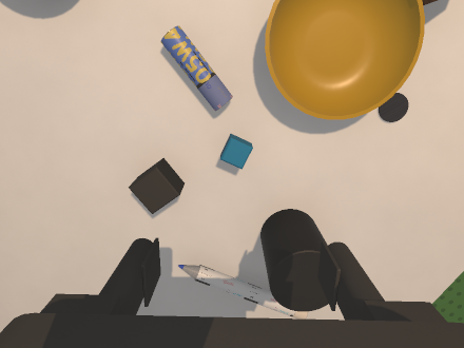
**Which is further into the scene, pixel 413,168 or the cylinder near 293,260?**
Pixel 413,168.

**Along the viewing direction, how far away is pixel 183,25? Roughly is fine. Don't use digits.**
Two hundred twenty-six millimetres.

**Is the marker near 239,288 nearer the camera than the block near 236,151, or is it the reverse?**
The block.

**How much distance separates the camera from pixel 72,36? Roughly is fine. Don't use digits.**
Two hundred twenty-eight millimetres.

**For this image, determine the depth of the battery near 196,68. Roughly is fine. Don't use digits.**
Two hundred nineteen millimetres.

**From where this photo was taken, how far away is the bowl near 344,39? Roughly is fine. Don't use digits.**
Two hundred twenty-six millimetres.

